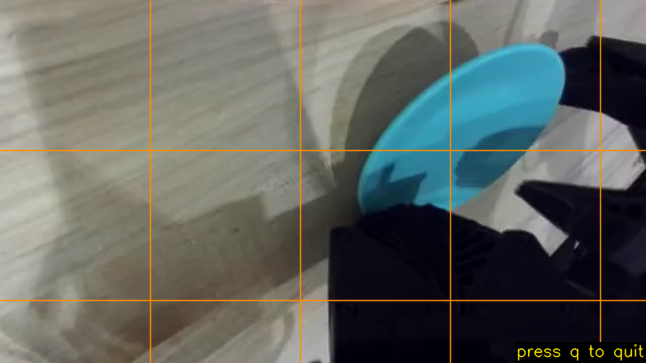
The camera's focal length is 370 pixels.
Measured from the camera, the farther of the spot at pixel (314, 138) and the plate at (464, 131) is the plate at (464, 131).
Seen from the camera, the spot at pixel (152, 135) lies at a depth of 113 mm.
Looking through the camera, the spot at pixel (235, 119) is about 128 mm away.
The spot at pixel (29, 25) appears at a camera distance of 85 mm.
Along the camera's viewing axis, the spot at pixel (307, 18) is 130 mm out.
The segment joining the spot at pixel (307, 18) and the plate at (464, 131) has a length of 104 mm.
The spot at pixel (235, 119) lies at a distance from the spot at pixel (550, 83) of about 154 mm.
